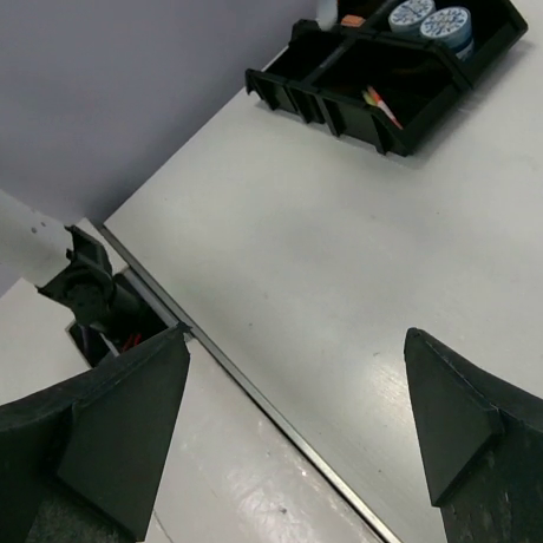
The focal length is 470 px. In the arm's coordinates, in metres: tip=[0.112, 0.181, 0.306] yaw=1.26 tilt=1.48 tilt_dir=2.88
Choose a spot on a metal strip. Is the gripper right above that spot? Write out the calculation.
Metal strip: pixel (368, 516)
Spot straight below the gripper: (454, 492)
Error right in the picture ≈ -0.073 m
Error up in the picture ≈ -0.015 m
Picture right, in the arm's axes = (cos(yaw), sin(yaw)) = (cos(1.26), sin(1.26)) = (0.306, 0.952)
Picture up, in the arm's axes = (-sin(yaw), cos(yaw)) = (-0.952, 0.306)
Move = error right * picture right + error up * picture up = -0.073 * (0.306, 0.952) + (-0.015) * (-0.952, 0.306) = (-0.008, -0.074) m
Goal = tip + move = (0.112, 0.181) + (-0.008, -0.074) = (0.104, 0.107) m
Distance to move = sqrt((-0.008)^2 + (-0.074)^2) = 0.074 m
Lined up (within 0.02 m)? 0.074 >= 0.02, so no
